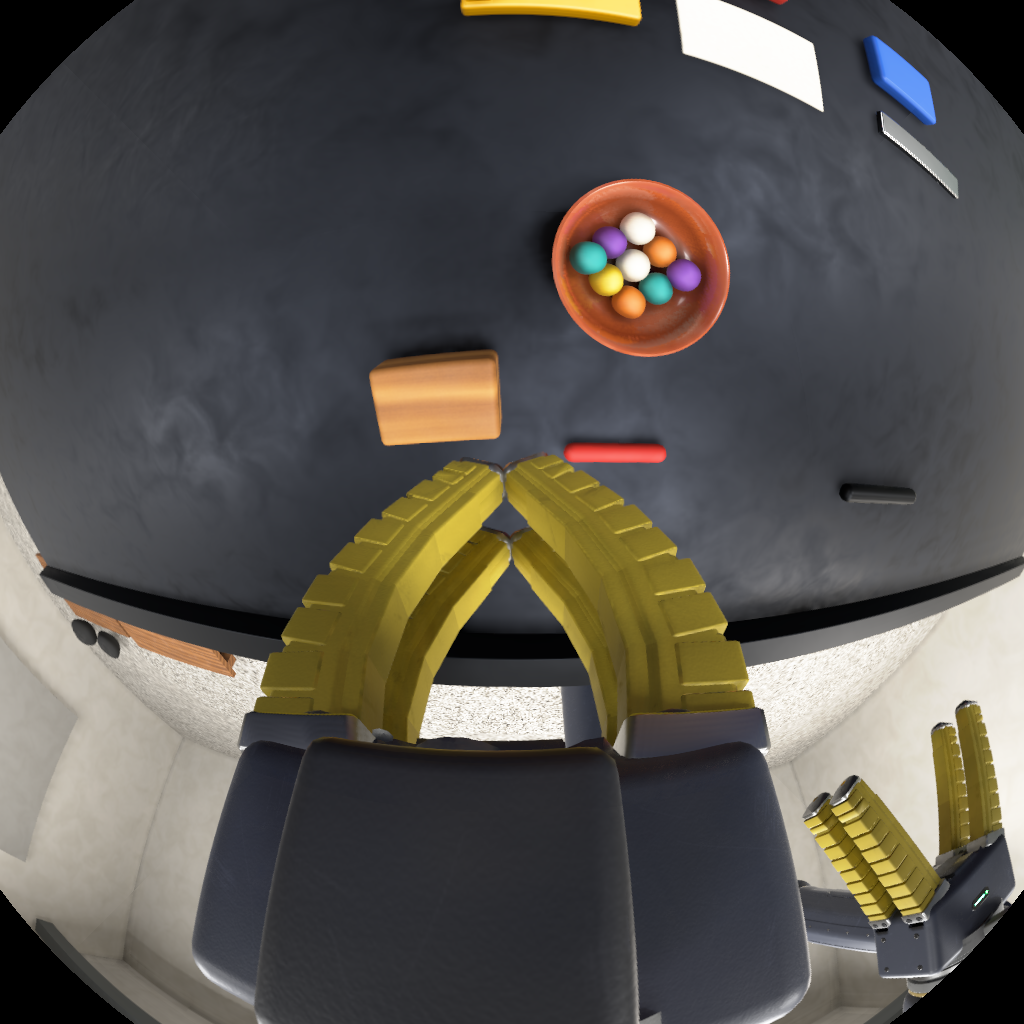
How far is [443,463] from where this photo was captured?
12.83 inches

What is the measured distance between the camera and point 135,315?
0.713ft

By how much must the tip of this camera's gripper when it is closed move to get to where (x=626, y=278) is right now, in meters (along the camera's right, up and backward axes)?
(0.079, 0.158, -0.072)

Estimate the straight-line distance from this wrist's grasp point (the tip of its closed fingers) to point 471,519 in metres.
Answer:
0.031

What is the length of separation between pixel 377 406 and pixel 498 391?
8.7 cm

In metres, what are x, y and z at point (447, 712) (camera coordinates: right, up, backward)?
(-0.442, -1.374, -2.358)

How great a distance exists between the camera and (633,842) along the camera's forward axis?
3.4cm

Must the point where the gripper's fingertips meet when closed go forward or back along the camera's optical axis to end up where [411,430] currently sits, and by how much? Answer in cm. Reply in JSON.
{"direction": "forward", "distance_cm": 11.9}

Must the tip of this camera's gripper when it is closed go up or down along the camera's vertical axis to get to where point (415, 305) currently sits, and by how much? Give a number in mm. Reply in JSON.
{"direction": "up", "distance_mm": 152}

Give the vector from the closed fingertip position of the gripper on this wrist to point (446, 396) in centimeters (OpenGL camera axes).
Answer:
(-4.3, 7.9, -10.5)

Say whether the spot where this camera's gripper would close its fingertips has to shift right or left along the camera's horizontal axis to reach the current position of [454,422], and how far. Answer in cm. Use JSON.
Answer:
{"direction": "left", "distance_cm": 3.9}

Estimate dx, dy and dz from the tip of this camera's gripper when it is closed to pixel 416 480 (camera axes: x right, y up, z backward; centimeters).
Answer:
(-8.4, 2.8, -18.9)

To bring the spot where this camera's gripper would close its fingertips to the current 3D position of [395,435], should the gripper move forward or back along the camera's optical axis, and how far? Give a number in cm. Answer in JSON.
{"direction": "forward", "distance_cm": 12.1}

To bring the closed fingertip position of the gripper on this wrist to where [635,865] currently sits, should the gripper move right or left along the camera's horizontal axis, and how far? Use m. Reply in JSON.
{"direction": "right", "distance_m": 0.017}

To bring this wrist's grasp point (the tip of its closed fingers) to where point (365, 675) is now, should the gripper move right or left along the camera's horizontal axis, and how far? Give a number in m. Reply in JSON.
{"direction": "left", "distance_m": 0.027}

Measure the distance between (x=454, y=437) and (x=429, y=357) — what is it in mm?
62

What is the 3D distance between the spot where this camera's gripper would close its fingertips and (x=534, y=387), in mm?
171

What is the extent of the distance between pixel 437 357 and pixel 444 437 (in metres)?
0.058

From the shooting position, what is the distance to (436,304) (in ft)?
0.818

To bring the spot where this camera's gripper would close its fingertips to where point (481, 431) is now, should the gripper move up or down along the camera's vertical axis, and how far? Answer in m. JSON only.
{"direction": "up", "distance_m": 0.057}
